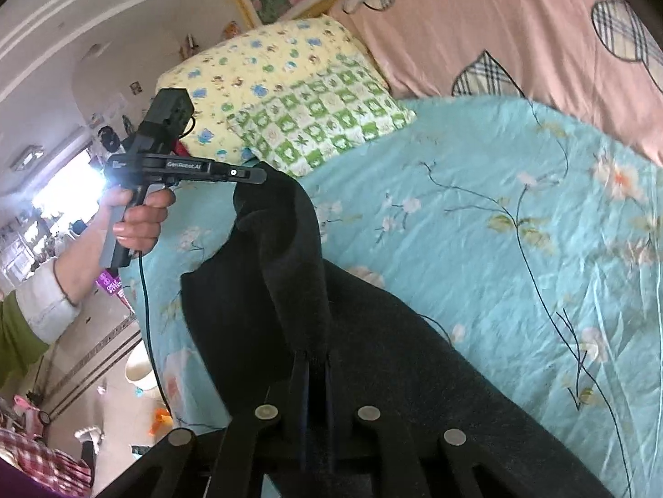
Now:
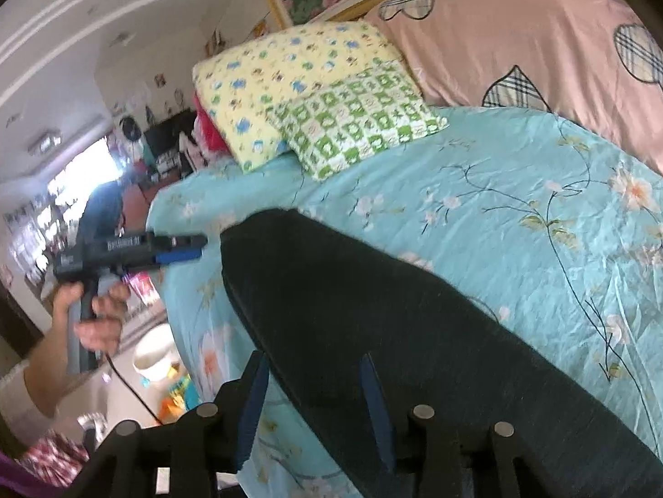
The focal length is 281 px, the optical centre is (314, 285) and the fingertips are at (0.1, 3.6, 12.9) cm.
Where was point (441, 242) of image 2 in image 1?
[396, 252]
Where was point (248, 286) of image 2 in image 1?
[200, 310]
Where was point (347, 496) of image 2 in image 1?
out of view
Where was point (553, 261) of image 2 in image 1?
[521, 268]
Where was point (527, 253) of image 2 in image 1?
[491, 260]
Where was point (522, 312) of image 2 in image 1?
[480, 331]
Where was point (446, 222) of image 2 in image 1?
[404, 228]
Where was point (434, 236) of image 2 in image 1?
[389, 246]
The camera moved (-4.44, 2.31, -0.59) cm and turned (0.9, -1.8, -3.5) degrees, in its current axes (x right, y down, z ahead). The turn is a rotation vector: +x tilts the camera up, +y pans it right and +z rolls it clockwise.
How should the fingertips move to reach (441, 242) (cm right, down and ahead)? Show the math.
Same point in image 1: (396, 252)
Lens distortion: too large to triangulate
Depth by eye: about 28.2 cm
Right of the camera: about 13.9 cm
Down from the camera: about -4.7 cm
From the fingertips = (right, down, depth) - fingertips = (13.9, -4.7, 28.2) - (0.1, 3.6, 12.9) = (13.8, -8.3, 15.3) cm
Between the fingers? no
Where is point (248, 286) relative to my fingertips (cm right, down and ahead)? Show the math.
Same point in image 1: (200, 310)
Lens distortion: too large to triangulate
Depth by eye: about 29.3 cm
Right of the camera = (x - centre x) * depth / focal length = (248 - 314) * 29.3 / 281 = -6.9 cm
Down from the camera = (y - centre y) * depth / focal length = (286 - 285) * 29.3 / 281 = 0.1 cm
From the fingertips = (right, down, depth) - fingertips = (-6.9, 0.1, 29.3) - (0.1, 3.6, 12.9) = (-7.0, -3.5, 16.4) cm
Between the fingers? no
